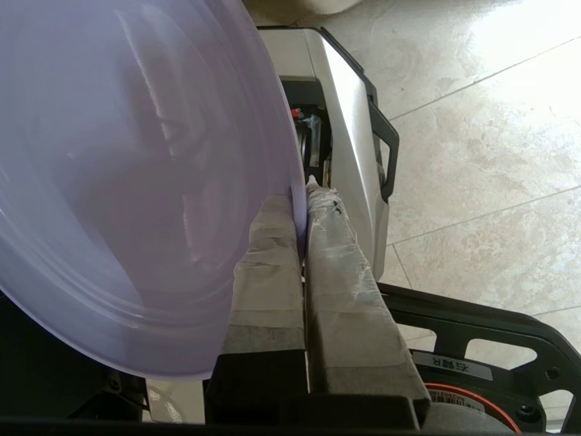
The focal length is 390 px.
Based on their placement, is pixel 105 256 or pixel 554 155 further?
pixel 554 155

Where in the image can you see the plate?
(78, 182)

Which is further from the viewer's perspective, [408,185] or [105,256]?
[408,185]

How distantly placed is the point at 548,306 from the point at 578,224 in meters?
0.238

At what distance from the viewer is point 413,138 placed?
3.291 feet

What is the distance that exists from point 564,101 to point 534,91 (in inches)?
2.59

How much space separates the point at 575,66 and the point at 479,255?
0.483 m

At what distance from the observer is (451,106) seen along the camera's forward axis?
0.948 meters

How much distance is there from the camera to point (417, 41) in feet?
3.003

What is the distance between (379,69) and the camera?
96.9 cm

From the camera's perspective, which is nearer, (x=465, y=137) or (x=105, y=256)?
(x=105, y=256)

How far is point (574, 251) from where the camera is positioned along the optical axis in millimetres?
997

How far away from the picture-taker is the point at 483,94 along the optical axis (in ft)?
3.010

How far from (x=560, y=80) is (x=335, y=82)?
51.1 cm

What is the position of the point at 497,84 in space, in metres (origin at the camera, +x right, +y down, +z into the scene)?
(0.466, -0.302, 0.902)

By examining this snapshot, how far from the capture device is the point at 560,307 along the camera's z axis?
3.472ft

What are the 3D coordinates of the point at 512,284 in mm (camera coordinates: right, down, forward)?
(594, 180, 1070)

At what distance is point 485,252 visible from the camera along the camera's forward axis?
105.7 centimetres
